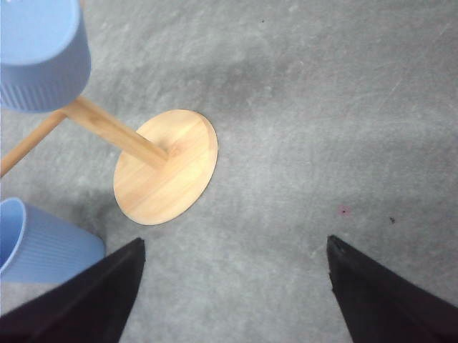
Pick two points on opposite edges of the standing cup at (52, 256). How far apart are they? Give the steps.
Real size ≈ 7.2 cm
Edges: (52, 215), (52, 284)
Apparent size = 284 − 215 = 69 px
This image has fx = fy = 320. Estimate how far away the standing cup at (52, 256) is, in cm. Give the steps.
Distance from the camera = focal length × real size / apparent size = 320 × 7.2 / 69 = 33.4 cm
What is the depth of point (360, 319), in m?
0.099
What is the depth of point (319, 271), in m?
0.264
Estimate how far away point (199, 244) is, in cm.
32.8
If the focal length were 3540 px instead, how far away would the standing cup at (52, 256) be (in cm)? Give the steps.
Distance from the camera = focal length × real size / apparent size = 3540 × 7.2 / 69 = 369.4 cm
